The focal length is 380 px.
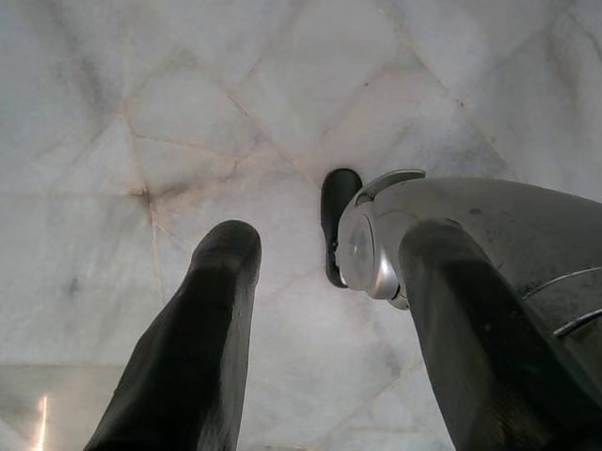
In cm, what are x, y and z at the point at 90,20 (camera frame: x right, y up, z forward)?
(-30.6, 30.1, 54.3)

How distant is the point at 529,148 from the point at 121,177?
63.3 centimetres

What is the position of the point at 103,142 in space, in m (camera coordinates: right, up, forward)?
(-0.304, 0.130, 0.579)

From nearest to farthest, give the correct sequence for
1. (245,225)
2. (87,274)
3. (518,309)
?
(518,309)
(245,225)
(87,274)

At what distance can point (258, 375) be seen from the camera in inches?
25.34

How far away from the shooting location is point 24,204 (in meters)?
0.600

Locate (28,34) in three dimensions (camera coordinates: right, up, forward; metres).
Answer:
(-0.399, 0.283, 0.549)

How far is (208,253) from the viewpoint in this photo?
0.274ft

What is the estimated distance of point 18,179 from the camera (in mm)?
593

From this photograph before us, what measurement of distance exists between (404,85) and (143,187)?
430mm

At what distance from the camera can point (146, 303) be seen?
62.6 cm

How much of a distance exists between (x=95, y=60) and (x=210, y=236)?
0.594m

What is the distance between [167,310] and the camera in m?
0.067

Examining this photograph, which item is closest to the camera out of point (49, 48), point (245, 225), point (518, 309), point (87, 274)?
point (518, 309)

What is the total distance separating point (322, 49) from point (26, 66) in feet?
1.445

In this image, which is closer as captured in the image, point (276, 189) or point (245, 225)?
point (245, 225)

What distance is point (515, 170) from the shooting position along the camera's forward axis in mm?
583

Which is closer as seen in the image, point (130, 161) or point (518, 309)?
point (518, 309)

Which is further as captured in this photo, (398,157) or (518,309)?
(398,157)

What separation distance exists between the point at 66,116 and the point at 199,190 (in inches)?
9.05

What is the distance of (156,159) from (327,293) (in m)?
0.343

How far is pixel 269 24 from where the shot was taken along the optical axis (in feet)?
1.785

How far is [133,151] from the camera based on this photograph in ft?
1.907
